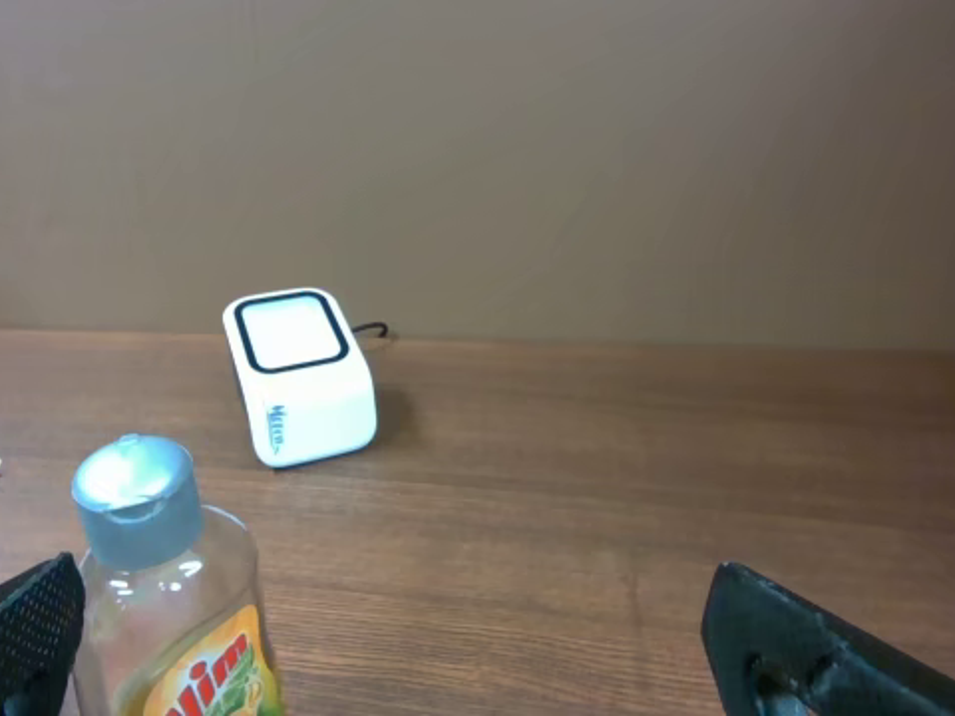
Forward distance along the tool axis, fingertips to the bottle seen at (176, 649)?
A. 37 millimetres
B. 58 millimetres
B
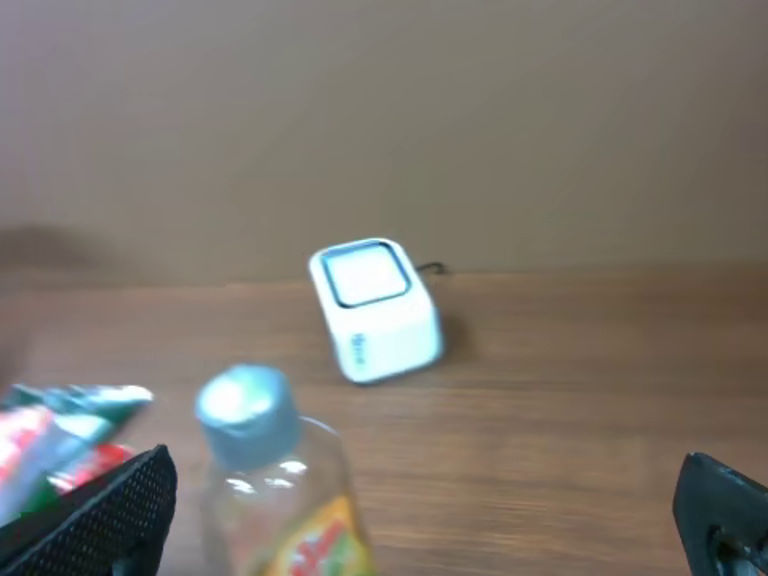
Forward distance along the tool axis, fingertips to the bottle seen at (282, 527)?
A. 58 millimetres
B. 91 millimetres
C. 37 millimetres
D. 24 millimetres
A
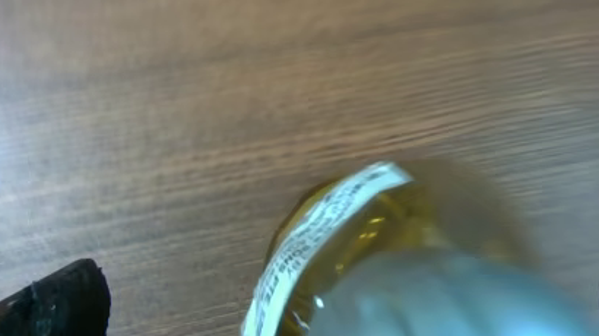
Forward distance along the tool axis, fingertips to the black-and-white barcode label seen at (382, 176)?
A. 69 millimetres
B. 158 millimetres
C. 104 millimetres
C
